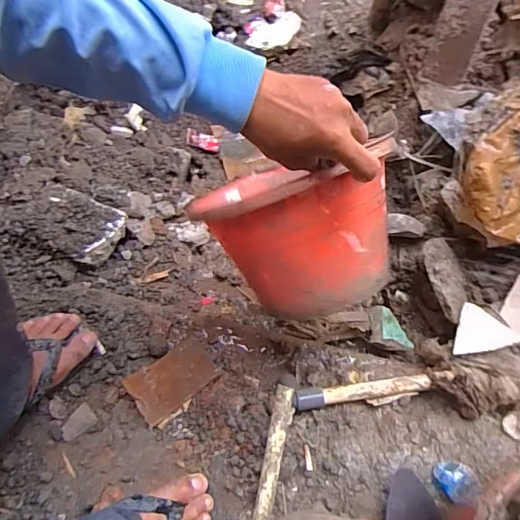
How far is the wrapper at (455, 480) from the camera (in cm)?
53.9
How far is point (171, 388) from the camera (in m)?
0.64
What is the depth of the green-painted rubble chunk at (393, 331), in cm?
73.0
